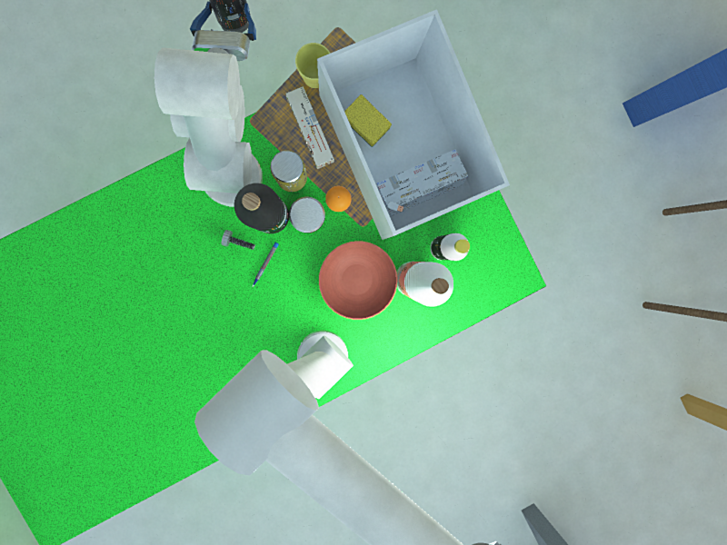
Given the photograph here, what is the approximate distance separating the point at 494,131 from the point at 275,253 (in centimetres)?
113.9

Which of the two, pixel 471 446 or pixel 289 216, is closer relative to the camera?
pixel 289 216

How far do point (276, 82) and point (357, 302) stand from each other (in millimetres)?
1067

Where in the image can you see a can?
(306,214)

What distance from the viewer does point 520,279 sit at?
124.1 cm

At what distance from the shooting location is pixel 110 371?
1.178 metres

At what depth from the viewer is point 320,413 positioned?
1905 millimetres

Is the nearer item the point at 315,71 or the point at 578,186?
the point at 315,71

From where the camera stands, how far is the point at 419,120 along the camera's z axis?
3.962ft

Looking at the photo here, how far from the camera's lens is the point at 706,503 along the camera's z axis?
79.80 inches

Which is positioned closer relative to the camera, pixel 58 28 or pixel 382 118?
pixel 382 118

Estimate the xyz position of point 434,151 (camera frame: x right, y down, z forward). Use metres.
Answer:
(0.175, -0.298, 1.213)

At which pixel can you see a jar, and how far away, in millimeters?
(231, 14), 1005 millimeters

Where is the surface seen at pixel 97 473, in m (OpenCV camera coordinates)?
(-0.637, 0.483, 1.184)

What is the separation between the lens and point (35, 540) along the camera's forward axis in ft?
3.862

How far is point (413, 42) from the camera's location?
3.573 feet

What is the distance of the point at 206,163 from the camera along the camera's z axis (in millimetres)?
970

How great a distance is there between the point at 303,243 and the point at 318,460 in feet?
2.364

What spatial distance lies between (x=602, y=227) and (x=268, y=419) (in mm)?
1815

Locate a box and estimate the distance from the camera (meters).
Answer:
(423, 182), 1.135 meters

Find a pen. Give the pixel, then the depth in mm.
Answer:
(265, 262), 1185 mm
